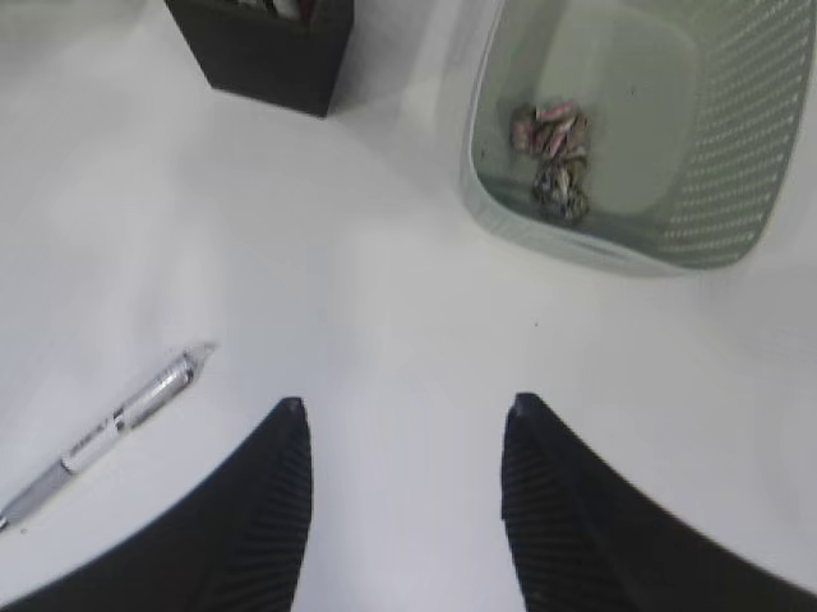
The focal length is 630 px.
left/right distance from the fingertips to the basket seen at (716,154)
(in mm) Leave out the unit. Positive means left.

-183

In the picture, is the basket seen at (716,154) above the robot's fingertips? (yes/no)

yes

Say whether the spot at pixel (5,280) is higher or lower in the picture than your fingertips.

higher

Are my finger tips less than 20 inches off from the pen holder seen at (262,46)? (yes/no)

yes

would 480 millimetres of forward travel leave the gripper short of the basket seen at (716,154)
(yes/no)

no

